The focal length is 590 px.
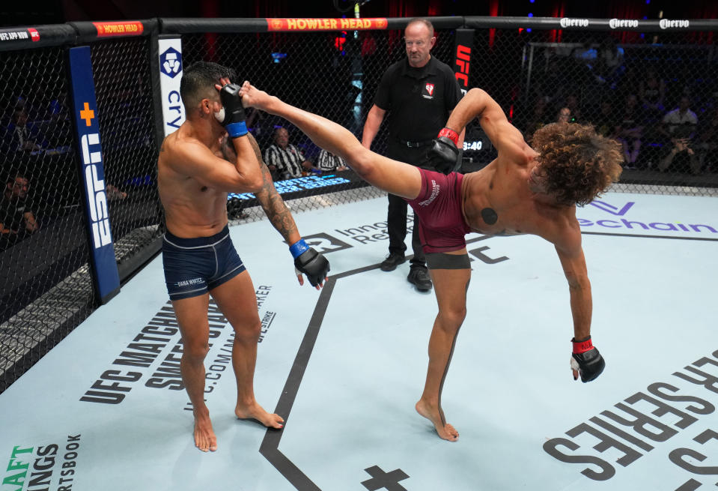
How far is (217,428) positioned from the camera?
2484 mm

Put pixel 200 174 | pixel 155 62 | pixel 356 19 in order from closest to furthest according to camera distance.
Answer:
pixel 200 174 < pixel 155 62 < pixel 356 19

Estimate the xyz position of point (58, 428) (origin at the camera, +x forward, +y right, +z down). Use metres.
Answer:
(2.47, -1.26, 0.76)

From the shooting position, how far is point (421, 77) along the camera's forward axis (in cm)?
377

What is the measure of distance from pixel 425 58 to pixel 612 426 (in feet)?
7.78

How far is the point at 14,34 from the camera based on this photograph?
263cm

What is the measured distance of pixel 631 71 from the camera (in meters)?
6.99

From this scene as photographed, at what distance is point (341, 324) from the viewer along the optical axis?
334 cm

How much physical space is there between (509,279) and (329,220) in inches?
67.9

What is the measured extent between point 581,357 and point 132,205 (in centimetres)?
366

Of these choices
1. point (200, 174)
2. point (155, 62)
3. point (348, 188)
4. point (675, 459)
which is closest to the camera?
point (200, 174)

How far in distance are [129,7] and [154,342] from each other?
267 inches

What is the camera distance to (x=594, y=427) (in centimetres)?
251

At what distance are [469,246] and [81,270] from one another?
2763 mm

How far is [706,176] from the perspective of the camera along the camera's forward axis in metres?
6.17

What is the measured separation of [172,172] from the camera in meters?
2.05

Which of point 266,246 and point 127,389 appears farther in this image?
point 266,246

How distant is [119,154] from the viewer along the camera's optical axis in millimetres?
5453

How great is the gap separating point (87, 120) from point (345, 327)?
6.04ft

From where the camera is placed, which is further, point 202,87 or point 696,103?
point 696,103

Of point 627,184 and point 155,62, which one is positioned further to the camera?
point 627,184

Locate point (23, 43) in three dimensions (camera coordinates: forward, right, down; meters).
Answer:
(2.70, -1.53, -0.92)

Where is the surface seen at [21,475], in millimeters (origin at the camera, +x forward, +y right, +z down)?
(2197, -1255, 855)
